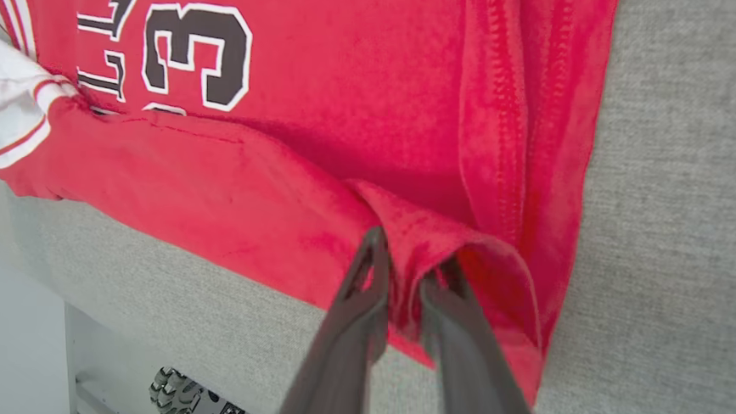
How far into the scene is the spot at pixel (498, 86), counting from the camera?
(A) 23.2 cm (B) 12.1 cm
(B) 12.1 cm
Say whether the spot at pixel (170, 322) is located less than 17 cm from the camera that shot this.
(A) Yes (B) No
(B) No
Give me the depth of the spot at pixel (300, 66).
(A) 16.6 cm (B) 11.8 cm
(A) 16.6 cm
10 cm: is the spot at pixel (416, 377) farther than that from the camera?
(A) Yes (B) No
(A) Yes
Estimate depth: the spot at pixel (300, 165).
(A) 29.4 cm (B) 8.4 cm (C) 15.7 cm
(C) 15.7 cm
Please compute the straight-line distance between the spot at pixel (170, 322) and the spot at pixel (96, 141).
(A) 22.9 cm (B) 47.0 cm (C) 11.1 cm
(C) 11.1 cm
